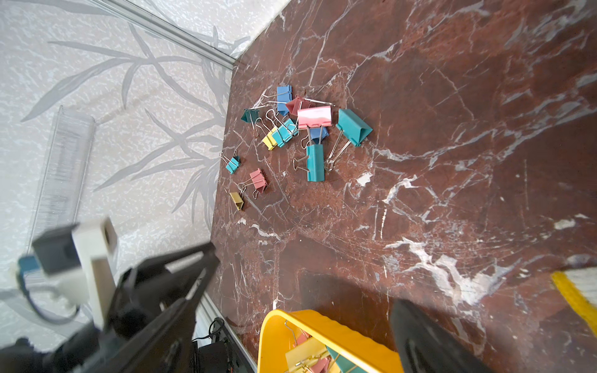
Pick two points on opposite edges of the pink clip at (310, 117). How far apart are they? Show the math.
Physical size ≈ 5.0 cm
Endpoints: (297, 119), (331, 116)
Size in pixels = √((331 - 297)² + (119 - 116)²) = 34 px
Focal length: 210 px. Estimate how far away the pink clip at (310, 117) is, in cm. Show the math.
Distance = focal length × physical size / size in pixels = 210 × 5.0 / 34 = 30.9 cm
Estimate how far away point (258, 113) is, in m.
0.52
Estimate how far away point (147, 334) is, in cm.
7.2
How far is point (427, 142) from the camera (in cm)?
21.3
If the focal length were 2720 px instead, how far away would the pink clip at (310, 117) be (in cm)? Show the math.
Distance = focal length × physical size / size in pixels = 2720 × 5.0 / 34 = 400.0 cm
